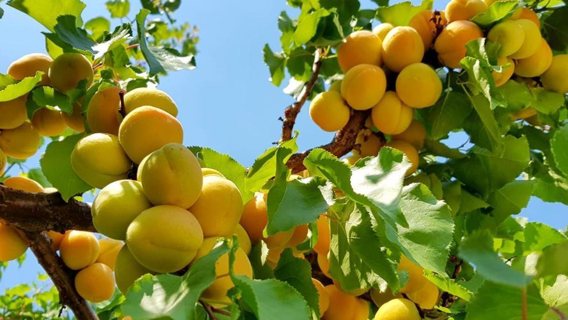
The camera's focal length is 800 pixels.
* **the surface at <356, 278> vs the surface at <187, 185> nearer:** The surface at <187, 185>
* **the ripe apricot at <218, 206> depth:** 54.7 cm
* **estimated depth of the surface at <359, 241>:** 59.4 cm
